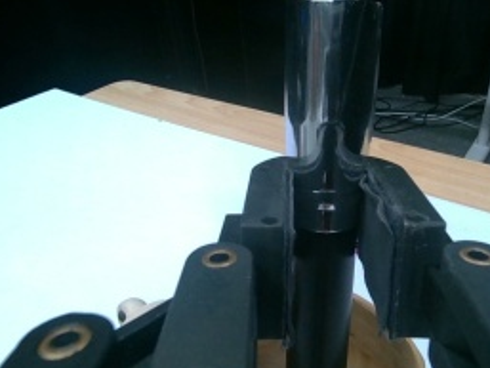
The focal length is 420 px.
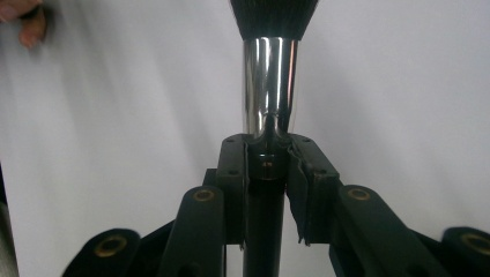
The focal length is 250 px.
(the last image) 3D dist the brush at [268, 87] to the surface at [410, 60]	19 centimetres
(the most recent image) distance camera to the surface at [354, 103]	20 centimetres
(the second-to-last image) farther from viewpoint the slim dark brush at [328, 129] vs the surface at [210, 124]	The surface at [210, 124]
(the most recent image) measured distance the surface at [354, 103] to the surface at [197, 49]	14 centimetres
